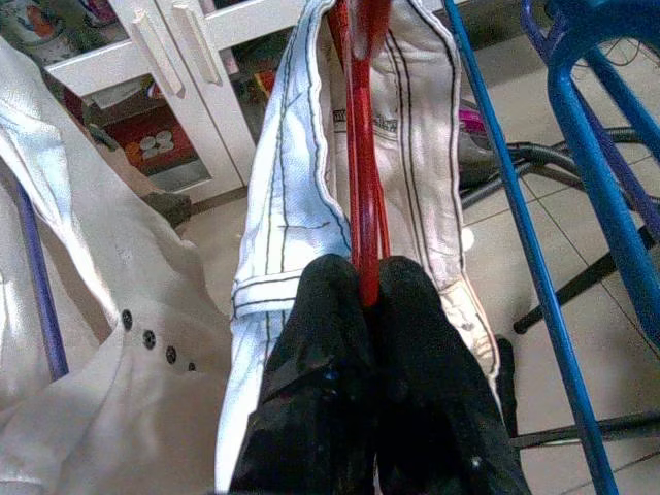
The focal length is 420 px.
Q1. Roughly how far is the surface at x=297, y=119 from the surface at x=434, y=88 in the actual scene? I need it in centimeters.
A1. About 6.7 cm.

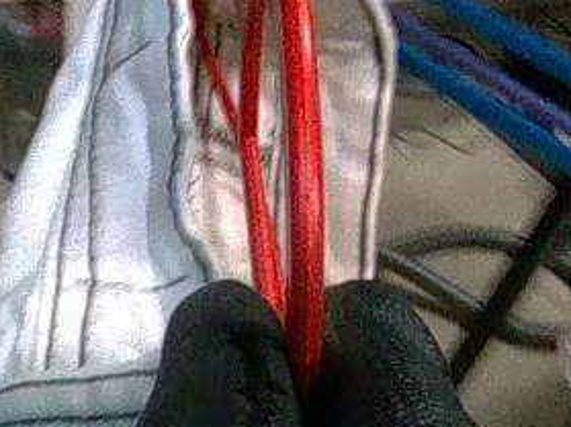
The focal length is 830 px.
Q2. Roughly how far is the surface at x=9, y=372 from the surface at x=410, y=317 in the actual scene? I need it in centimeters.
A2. About 7.3 cm.

